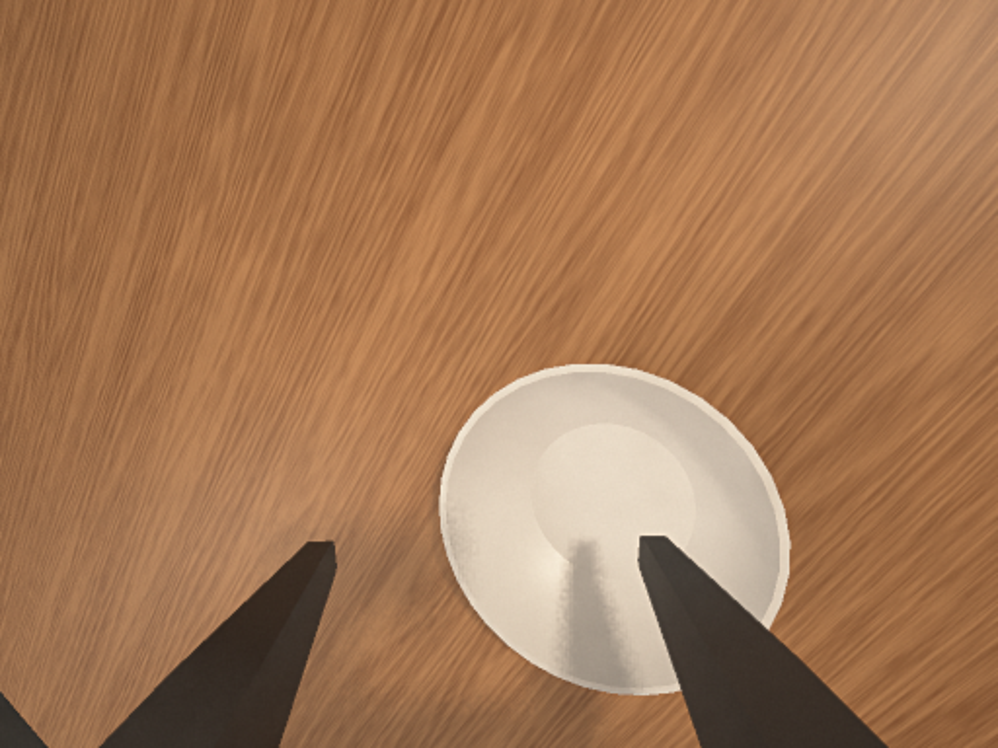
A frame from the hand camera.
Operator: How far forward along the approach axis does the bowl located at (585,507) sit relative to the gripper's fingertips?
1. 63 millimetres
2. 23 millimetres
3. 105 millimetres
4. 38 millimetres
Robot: 1.
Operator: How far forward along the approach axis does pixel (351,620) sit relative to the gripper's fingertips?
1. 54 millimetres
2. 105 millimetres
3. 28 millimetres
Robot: 2.
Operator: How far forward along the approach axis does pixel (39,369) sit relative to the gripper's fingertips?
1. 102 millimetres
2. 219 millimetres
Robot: 2.
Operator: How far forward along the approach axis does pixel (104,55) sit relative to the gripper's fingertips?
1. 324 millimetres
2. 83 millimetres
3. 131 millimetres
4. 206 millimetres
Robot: 4.
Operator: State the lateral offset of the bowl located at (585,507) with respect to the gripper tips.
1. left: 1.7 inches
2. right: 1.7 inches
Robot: 2.
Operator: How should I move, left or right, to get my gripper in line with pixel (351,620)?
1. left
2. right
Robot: 1.
